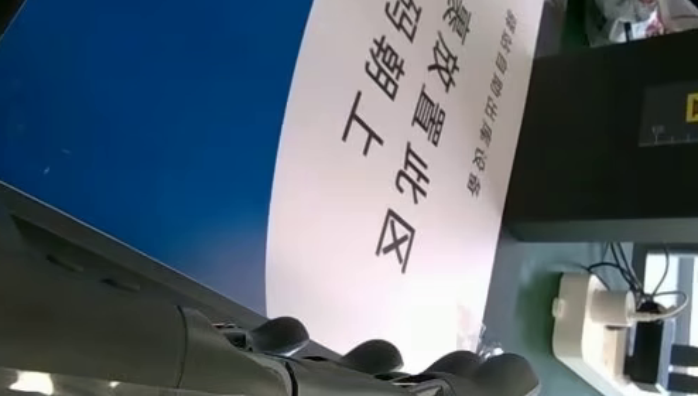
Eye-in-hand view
Input: Verify: the spot at pixel (376, 12) has smaller depth from the camera than the spot at pixel (116, 147).
[A] Yes [B] No
Output: [B] No
Input: the depth at the spot at pixel (596, 106)?
[A] 459 mm [B] 1362 mm [C] 791 mm
Output: [A] 459 mm
Input: the camera and the spot at pixel (137, 166) more than 300 mm apart?
[A] Yes [B] No
Output: [B] No
Input: So how far away from us is the spot at pixel (512, 234) in this picture?
[A] 478 mm [B] 997 mm
Output: [A] 478 mm
Input: Which of the spot at pixel (659, 160) and the spot at pixel (92, 222) is the camera farther from?
[A] the spot at pixel (659, 160) [B] the spot at pixel (92, 222)
Output: [A] the spot at pixel (659, 160)
Input: How far is the spot at pixel (596, 106) to the spot at pixel (659, 160)?
[A] 49 mm [B] 101 mm [C] 70 mm [D] 34 mm
Output: [C] 70 mm
